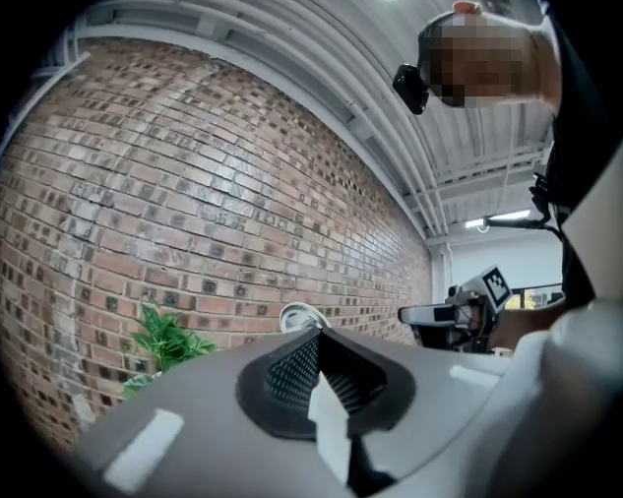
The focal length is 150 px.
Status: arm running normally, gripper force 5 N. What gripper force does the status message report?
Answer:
The reported gripper force is 5 N.
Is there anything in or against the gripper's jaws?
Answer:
A thin, white, pointed piece appears between the black jaws, though it's not clear whether they are gripping it.
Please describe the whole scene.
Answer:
This is a wide fisheye view looking past a black, textured gripper in a room with an exposed white ceiling. A brick wall and a green leafy plant are on the left. On the right are a person with a blurred face and a device bearing a black and white square marker.
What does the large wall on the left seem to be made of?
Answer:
Brick
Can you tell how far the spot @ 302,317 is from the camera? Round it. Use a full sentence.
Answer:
The spot @ 302,317 appears at a camera distance of 28 cm.
